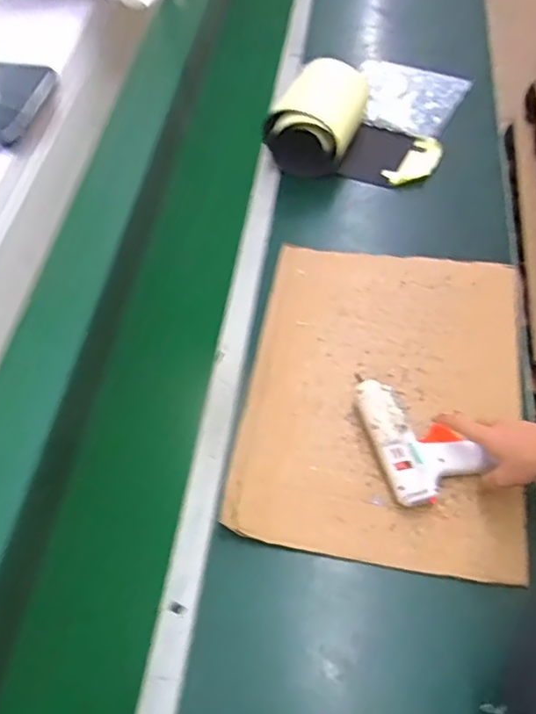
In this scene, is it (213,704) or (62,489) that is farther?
(62,489)

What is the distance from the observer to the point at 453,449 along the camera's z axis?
27.31 inches

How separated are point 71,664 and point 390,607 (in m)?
0.389

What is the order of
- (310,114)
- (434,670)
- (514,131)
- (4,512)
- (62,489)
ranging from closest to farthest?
(434,670) → (4,512) → (62,489) → (310,114) → (514,131)

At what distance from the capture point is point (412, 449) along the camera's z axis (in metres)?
0.695

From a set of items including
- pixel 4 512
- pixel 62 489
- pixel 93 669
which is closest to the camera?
pixel 93 669

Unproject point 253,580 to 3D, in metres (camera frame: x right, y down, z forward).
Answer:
(-0.018, 0.279, 0.658)

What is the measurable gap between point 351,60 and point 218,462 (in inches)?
41.71

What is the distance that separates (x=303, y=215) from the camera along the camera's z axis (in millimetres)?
1010

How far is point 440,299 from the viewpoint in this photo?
879 mm

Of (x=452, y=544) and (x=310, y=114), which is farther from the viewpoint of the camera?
(x=310, y=114)

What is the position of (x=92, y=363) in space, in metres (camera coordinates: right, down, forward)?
(-0.385, 0.018, 1.194)

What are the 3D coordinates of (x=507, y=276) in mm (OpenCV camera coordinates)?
(363, -116, 903)

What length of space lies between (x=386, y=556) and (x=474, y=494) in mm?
139

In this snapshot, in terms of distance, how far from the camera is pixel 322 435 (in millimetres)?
747

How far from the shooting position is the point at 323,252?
37.39 inches

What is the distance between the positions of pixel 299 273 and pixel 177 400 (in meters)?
0.482

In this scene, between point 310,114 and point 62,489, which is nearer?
point 62,489

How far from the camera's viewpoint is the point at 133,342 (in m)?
1.252

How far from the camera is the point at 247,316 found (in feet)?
2.953

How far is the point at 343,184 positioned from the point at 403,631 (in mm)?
775

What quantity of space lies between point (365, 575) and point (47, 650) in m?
0.393

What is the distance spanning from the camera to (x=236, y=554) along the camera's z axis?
0.658 meters
